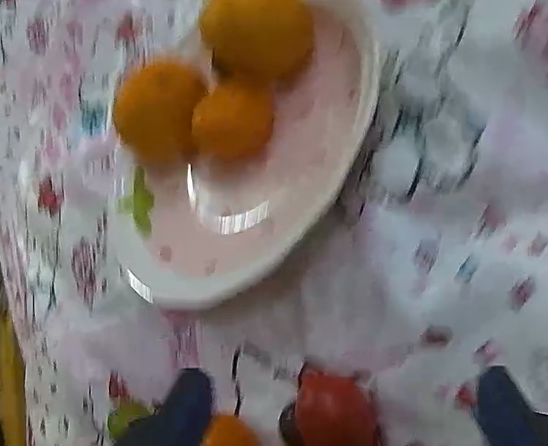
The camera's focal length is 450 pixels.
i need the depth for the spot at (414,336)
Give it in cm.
Roughly 15.9 centimetres
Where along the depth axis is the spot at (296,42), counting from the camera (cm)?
Roughly 21.6 centimetres
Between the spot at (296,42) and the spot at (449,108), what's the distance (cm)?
Roughly 9.1 centimetres
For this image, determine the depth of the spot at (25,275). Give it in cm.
Roughly 36.6 centimetres
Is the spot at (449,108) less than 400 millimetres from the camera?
Yep
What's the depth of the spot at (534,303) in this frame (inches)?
Roughly 5.2 inches
